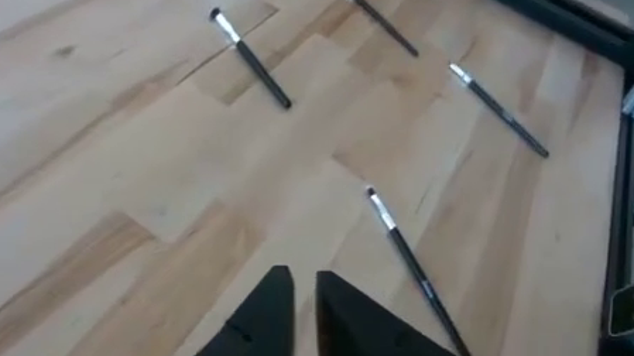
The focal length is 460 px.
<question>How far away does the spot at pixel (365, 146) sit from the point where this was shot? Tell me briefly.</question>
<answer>Looks like 38.4 centimeters.</answer>
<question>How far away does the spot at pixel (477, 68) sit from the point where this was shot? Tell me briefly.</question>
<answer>Looks like 52.1 centimeters.</answer>
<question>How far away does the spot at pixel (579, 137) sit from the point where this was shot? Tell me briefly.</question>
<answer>Looks like 49.5 centimeters.</answer>
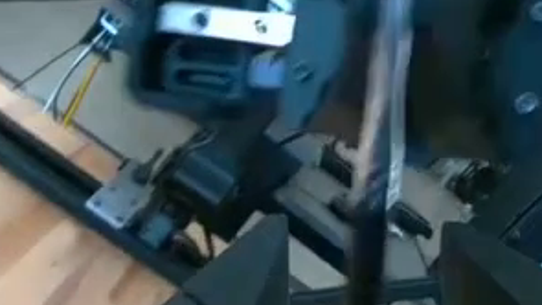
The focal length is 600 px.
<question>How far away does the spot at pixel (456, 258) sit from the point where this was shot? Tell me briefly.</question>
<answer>Looks like 9.3 centimeters.</answer>
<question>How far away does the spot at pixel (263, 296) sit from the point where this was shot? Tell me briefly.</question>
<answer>Looks like 7.6 centimeters.</answer>
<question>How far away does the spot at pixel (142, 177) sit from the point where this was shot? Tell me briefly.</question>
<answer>Looks like 80.3 centimeters.</answer>
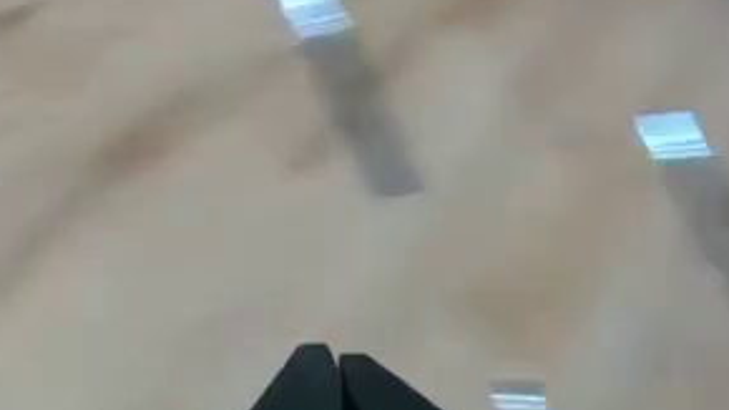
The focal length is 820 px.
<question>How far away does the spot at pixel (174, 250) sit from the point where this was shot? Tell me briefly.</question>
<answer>Looks like 30.1 centimeters.</answer>
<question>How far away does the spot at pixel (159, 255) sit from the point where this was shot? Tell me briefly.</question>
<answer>Looks like 29.7 centimeters.</answer>
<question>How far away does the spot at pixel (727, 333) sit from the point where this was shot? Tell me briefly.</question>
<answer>Looks like 45.9 centimeters.</answer>
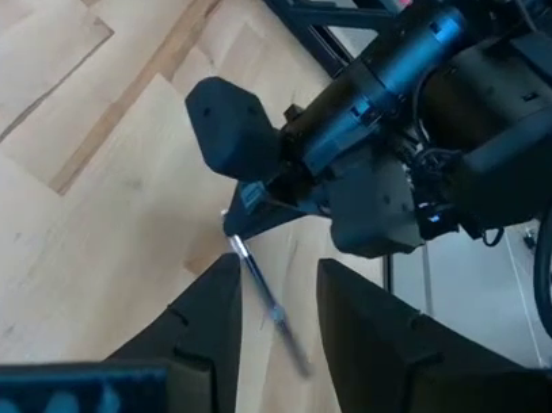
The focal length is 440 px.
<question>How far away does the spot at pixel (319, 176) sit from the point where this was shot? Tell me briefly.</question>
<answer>Looks like 26.7 centimeters.</answer>
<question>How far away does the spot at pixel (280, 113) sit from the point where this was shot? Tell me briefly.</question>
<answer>Looks like 48.0 centimeters.</answer>
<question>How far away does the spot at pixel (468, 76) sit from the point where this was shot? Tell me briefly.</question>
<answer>Looks like 20.2 centimeters.</answer>
